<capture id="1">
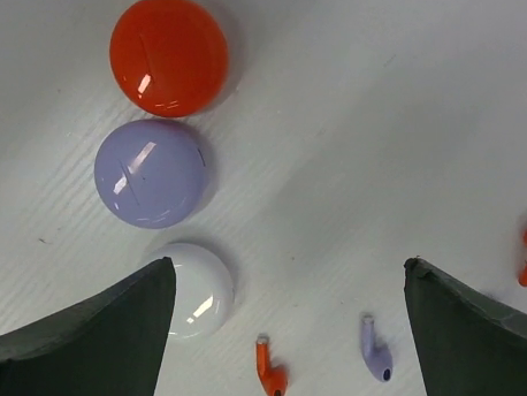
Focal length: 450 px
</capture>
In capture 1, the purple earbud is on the right.
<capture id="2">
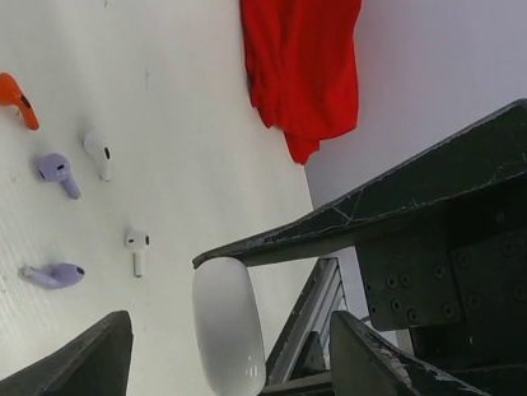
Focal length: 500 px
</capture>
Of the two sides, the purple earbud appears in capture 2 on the left.
